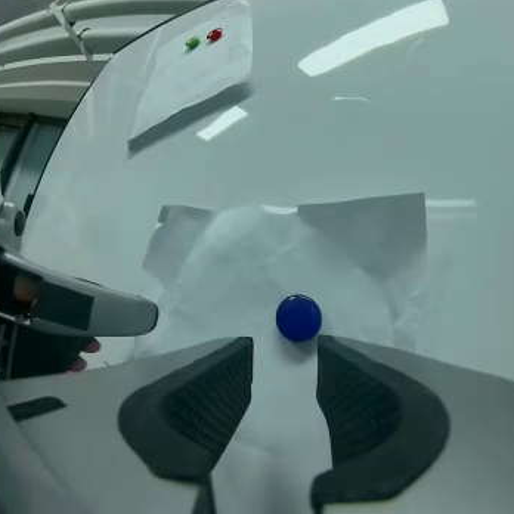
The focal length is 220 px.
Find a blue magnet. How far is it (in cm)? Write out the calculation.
Pixel: (299, 315)
Endpoints: (276, 318), (321, 318)
Size in the image = 321 - 276 = 45 px
Actual size ≈ 2.8 cm
Depth = focal length · actual size / size in the image = 220 · 2.8 / 45 = 13.7 cm
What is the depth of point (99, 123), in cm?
36.0
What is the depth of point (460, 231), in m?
0.121
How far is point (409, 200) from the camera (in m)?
0.135
